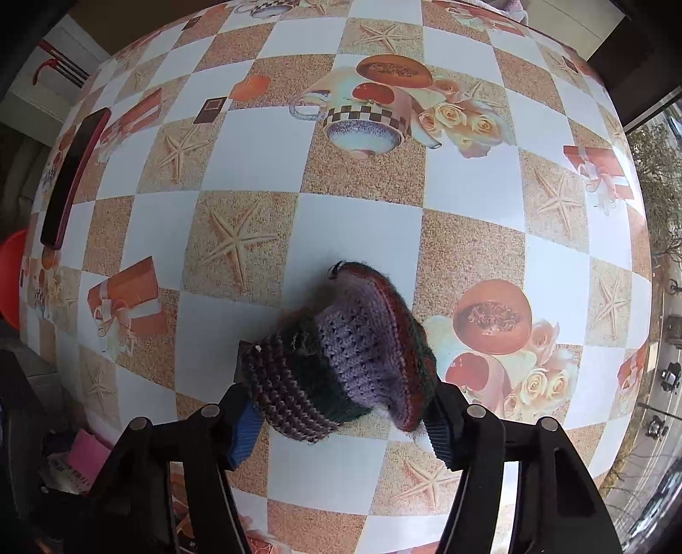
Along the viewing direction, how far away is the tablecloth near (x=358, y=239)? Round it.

I'd say 0.13 m.

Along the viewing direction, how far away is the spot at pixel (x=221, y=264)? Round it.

I'd say 0.13 m.

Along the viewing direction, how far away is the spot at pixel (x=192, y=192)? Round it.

I'd say 0.13 m.

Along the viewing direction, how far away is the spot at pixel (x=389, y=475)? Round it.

I'd say 0.12 m.

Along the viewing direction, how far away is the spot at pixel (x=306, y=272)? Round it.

I'd say 0.13 m.

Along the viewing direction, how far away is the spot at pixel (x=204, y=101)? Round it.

I'd say 0.14 m.

